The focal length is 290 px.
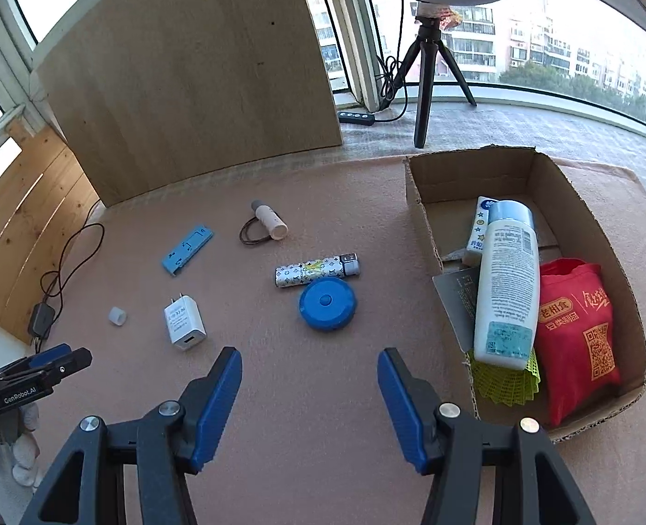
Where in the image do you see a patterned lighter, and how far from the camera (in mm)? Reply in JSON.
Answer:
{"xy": [317, 269], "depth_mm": 269}

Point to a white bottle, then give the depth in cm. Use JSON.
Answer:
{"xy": [508, 287], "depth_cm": 15.6}

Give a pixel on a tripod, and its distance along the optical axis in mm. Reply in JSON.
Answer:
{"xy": [428, 64], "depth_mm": 300}

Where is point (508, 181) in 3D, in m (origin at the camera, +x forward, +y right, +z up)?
(0.263, 0.207, 0.093)

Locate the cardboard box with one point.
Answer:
[596, 231]

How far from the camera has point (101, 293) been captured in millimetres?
352

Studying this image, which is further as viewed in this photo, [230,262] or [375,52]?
[375,52]

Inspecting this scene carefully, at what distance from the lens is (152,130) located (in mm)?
392

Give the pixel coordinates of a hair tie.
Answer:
(245, 237)

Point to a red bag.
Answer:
(577, 334)

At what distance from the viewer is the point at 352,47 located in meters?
0.362

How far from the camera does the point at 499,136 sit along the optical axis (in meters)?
0.349

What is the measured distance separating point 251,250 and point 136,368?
19.7cm

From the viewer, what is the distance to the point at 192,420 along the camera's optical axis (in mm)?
66

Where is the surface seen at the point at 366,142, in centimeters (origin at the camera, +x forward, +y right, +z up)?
(39.3, 6.5, 17.6)

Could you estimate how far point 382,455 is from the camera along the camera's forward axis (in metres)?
0.174

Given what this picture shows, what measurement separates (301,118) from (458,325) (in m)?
0.348

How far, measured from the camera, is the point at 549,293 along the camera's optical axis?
158 millimetres

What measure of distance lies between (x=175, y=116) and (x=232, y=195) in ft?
0.582

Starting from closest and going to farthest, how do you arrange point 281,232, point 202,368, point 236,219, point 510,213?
point 510,213
point 202,368
point 281,232
point 236,219

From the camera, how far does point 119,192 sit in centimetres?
49.0

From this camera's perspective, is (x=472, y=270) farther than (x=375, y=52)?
No

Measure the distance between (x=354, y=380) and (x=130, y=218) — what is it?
0.489m
